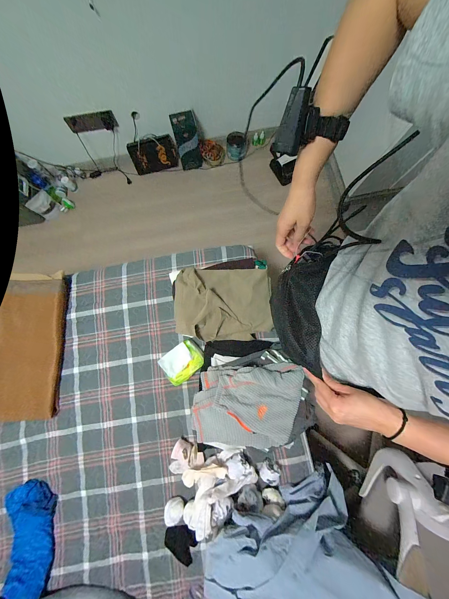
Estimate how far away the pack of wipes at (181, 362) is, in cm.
75.5
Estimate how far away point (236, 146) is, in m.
1.388
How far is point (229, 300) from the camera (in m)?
0.674
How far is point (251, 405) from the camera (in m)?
0.605
